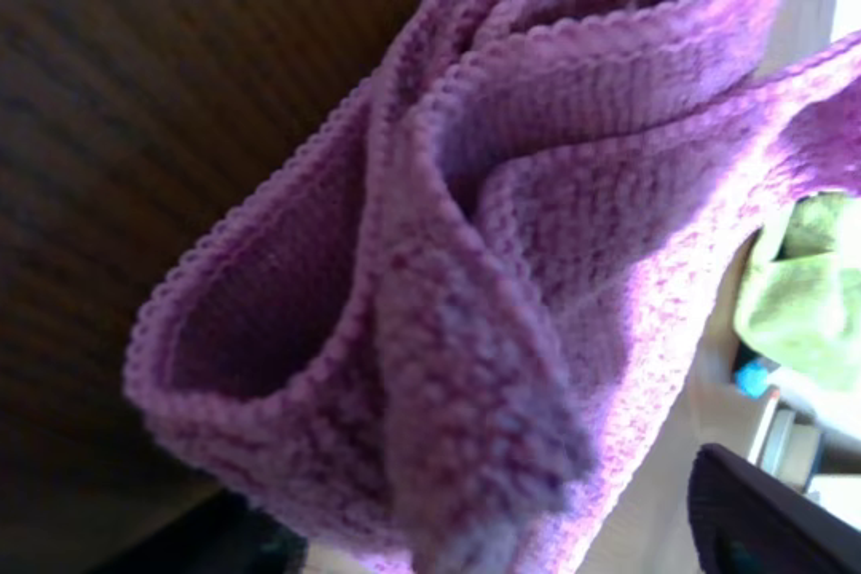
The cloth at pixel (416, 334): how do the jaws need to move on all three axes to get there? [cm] About 0.7 cm to the left, 4.4 cm up and 2.4 cm back.
